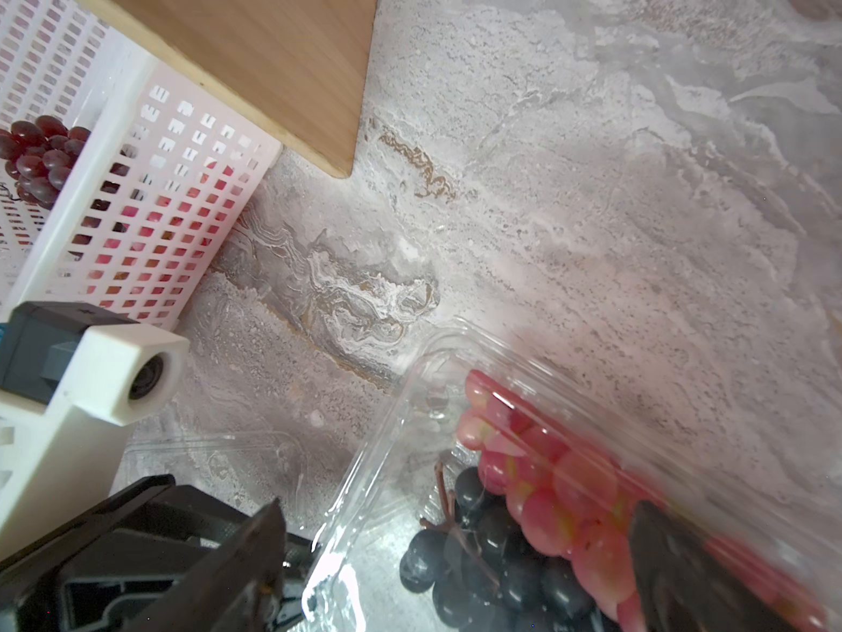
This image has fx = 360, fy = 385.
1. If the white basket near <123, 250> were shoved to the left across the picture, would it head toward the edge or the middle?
The edge.
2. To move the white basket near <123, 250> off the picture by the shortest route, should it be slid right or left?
Left.
